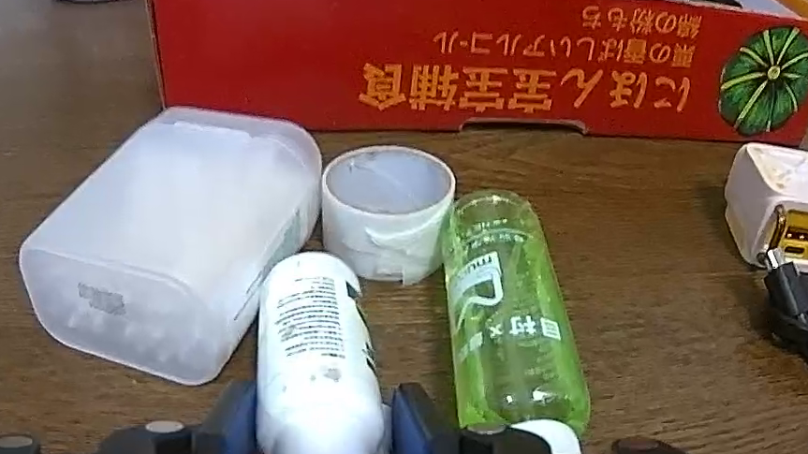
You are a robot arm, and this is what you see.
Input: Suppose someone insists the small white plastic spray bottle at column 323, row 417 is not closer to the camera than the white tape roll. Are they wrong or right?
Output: Wrong
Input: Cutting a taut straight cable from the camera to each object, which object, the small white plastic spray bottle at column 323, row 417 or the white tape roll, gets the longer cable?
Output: The white tape roll
